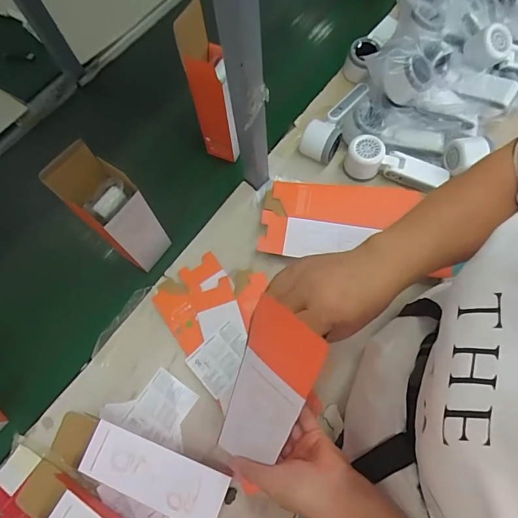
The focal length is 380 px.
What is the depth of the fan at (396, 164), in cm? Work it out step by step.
Edge pixels: (349, 144), (439, 185)
Real span ≈ 16.0 cm
Span in pixels = √((439 - 349)² + (185 - 144)²) = 99 px
Depth = focal length × real span / span in pixels = 380 × 16.0 / 99 = 61.4 cm
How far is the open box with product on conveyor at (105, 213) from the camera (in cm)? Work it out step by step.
Edge pixels: (57, 156), (163, 255)
Real span ≈ 19.2 cm
Span in pixels = √((163 - 57)² + (255 - 156)²) = 145 px
Depth = focal length × real span / span in pixels = 380 × 19.2 / 145 = 50.3 cm
